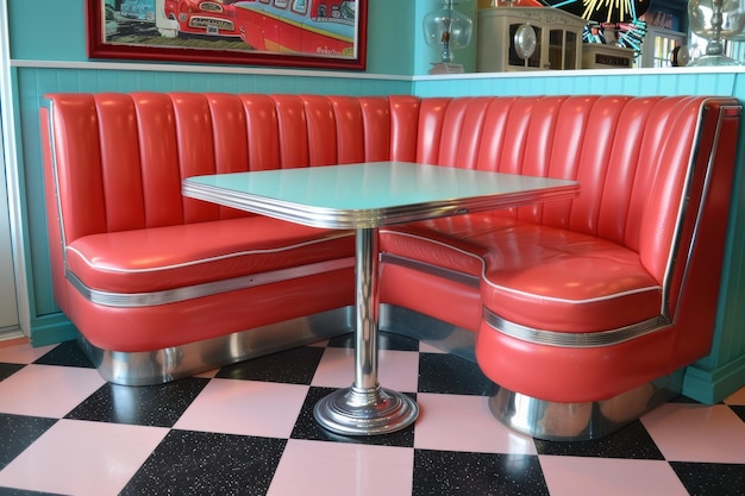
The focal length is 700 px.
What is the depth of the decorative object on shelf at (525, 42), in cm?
477.0
